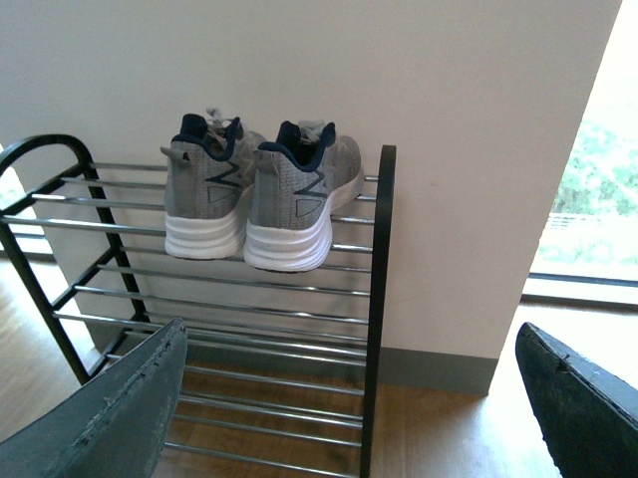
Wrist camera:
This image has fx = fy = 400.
Distance from the jaw tips to the shoe rack at (377, 299) along the approach axis? Answer in a sentence.
It's 11.1 in.
Looking at the gripper, is the shoe rack at (377, 299) off to its left or its right? Tell me briefly.
Right, I think.
